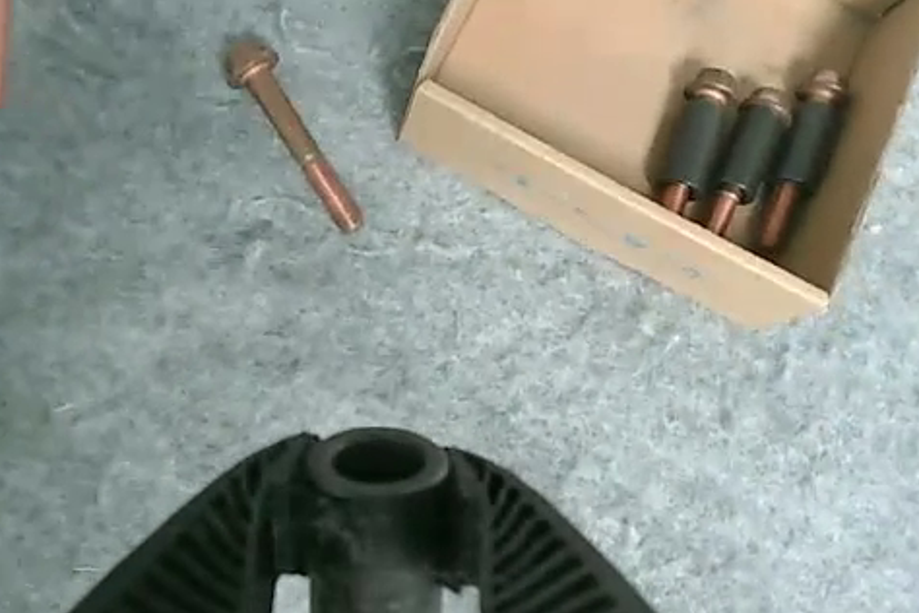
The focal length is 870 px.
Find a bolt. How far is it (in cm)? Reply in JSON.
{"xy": [253, 61], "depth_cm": 30.3}
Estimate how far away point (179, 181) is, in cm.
30.9
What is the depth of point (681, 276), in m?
0.314
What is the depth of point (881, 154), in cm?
30.0
